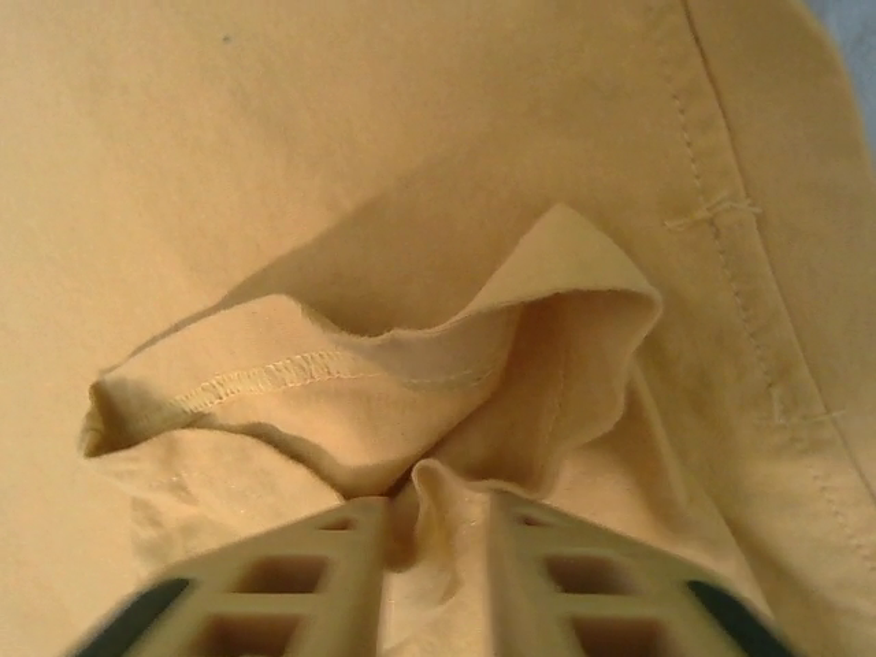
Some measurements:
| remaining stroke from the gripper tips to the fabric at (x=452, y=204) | 1.3 in |
